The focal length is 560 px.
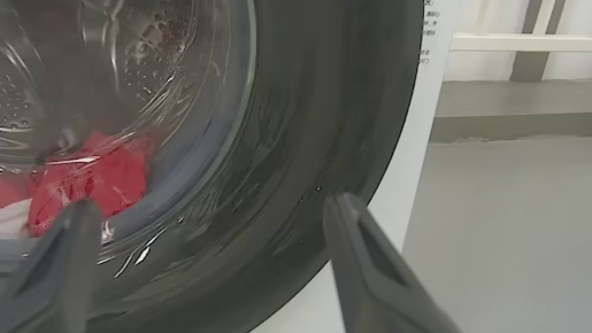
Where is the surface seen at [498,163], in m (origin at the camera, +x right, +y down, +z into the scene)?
(0.484, -0.006, 1.414)

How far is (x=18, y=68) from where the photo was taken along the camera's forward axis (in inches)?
15.05

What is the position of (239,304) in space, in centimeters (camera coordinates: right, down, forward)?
(-3.9, 9.7, 39.2)

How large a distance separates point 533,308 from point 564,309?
53 mm

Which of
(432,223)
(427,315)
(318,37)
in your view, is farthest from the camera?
(432,223)

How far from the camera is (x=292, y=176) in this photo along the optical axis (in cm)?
37.3

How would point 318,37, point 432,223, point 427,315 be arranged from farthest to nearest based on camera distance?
point 432,223 > point 318,37 > point 427,315

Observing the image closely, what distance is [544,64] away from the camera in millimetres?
1841

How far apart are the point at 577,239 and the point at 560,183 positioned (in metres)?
0.25

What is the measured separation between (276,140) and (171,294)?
12.8cm

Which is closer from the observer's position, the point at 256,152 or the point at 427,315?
the point at 427,315

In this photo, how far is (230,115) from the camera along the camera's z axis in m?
0.39

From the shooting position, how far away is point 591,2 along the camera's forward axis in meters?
1.76

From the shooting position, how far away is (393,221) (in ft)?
1.53

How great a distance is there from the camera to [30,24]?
365 millimetres

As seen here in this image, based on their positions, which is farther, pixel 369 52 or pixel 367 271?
pixel 369 52

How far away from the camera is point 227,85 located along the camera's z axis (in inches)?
15.08

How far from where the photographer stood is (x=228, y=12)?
0.36 m

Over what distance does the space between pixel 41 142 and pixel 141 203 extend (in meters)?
0.10

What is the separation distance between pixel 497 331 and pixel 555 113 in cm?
92.8

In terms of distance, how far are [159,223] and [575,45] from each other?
1.70 meters

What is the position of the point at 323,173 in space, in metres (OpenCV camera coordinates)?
(0.018, 0.005, 0.373)

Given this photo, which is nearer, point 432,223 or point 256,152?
point 256,152
